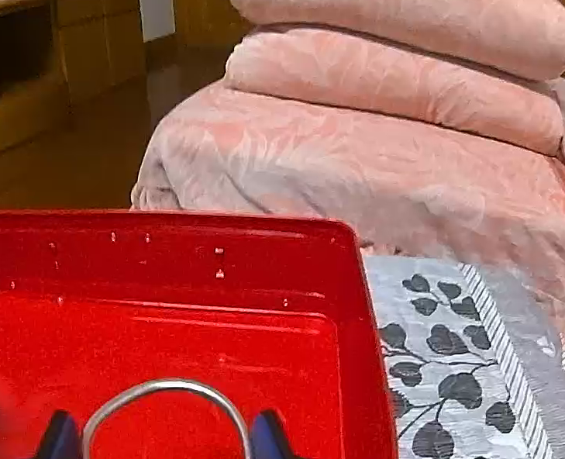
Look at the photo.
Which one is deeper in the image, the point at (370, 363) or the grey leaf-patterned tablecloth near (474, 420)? The grey leaf-patterned tablecloth near (474, 420) lies farther out.
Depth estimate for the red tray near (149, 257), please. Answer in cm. The red tray near (149, 257) sits about 26.4 cm away.
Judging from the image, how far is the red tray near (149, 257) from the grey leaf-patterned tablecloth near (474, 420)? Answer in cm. Around 20.3 cm, point to point.
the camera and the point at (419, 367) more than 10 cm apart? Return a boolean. true
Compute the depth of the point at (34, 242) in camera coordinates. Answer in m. It's roughly 0.257 m from the lens.
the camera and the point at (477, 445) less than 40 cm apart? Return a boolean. true
